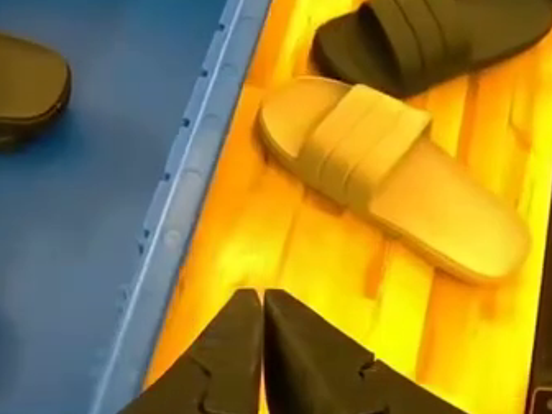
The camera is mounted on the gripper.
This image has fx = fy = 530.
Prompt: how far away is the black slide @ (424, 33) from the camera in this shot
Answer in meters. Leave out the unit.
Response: 0.473

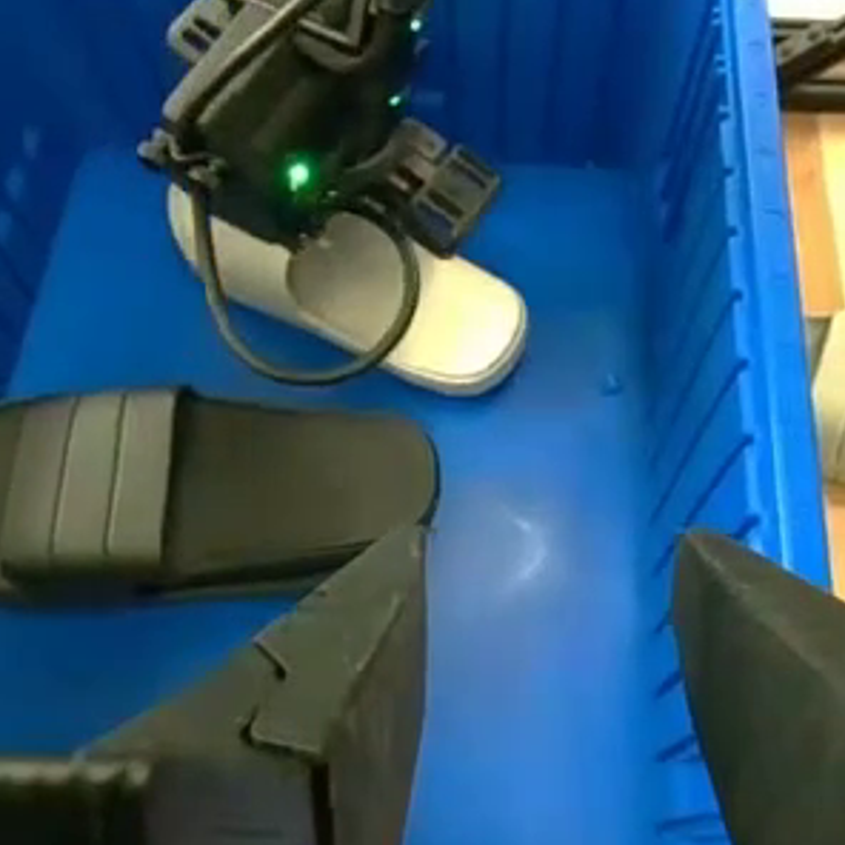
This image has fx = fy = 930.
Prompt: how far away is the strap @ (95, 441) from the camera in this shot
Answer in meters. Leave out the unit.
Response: 0.425

